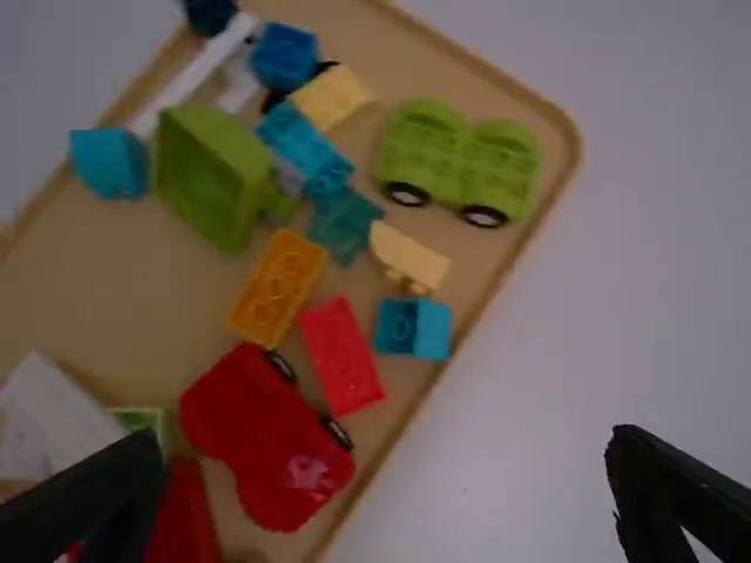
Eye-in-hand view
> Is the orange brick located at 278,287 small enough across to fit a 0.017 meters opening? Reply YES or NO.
NO
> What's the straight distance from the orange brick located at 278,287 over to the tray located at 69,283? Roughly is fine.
0.14 meters
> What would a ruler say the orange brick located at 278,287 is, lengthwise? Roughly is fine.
0.06 meters
